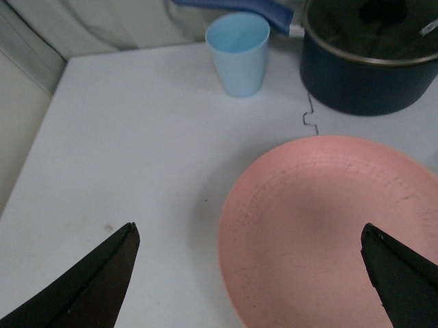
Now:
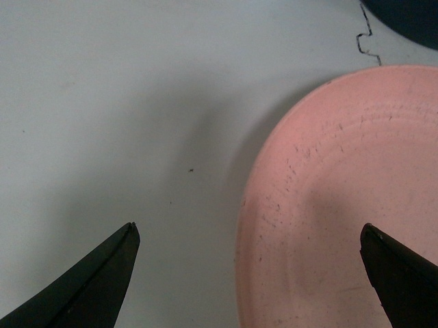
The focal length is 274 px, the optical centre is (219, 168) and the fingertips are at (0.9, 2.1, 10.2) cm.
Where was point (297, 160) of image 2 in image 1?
[257, 191]
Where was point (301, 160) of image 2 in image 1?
[260, 191]
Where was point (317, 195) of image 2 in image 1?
[268, 209]
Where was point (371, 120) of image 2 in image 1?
[302, 166]
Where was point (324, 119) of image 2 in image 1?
[272, 168]
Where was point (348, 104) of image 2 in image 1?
[286, 159]
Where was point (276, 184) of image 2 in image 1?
[245, 204]
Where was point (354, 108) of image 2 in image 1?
[291, 160]
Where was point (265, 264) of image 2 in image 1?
[237, 242]
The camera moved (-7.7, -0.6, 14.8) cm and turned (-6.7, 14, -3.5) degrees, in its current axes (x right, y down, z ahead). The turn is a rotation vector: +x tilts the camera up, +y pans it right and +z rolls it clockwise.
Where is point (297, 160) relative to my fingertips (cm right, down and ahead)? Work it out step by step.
Match in image 1: (257, 191)
Lens distortion: small
Without the rotation = (257, 191) rotated by (6.7, -14, 3.5) degrees = (189, 159)
Parallax in x = 189 - 297 = -108 px
Pixels from centre = 189 - 219 = -30 px
Depth = (focal length × move right - pixels from centre × move ahead) / parallax = (274 × (-7.7) - (-30) × 14.8) / (-108) = (-2109.8 - (-444)) / (-108) = -1665.8 / (-108) = 15.4 cm
Right of the camera = (x - centre x) × depth / focal length = (297 - 219) × 15.4 / 274 = 4.4 cm
Down from the camera = (y - centre y) × depth / focal length = (160 - 168) × 15.4 / 274 = -0.4 cm
Offset = (right, down, depth) - fingertips = (4.4, -0.4, 15.4) - (0.9, 2.1, 10.2) = (3.5, -2.5, 5.2) cm
If I closed now, would that point be between the fingertips? no
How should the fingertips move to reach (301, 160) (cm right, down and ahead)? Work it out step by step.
Match in image 1: (260, 191)
Lens distortion: small
Without the rotation = (260, 191) rotated by (6.7, -14, 3.5) degrees = (192, 159)
Parallax in x = 192 - 301 = -109 px
Pixels from centre = 192 - 219 = -27 px
Depth = (focal length × move right - pixels from centre × move ahead) / parallax = (274 × (-7.7) - (-27) × 14.8) / (-109) = (-2109.8 - (-399.6)) / (-109) = -1710.2 / (-109) = 15.7 cm
Right of the camera = (x - centre x) × depth / focal length = (301 - 219) × 15.7 / 274 = 4.7 cm
Down from the camera = (y - centre y) × depth / focal length = (160 - 168) × 15.7 / 274 = -0.5 cm
Offset = (right, down, depth) - fingertips = (4.7, -0.5, 15.7) - (0.9, 2.1, 10.2) = (3.8, -2.6, 5.5) cm
If I closed now, would that point be between the fingertips? no
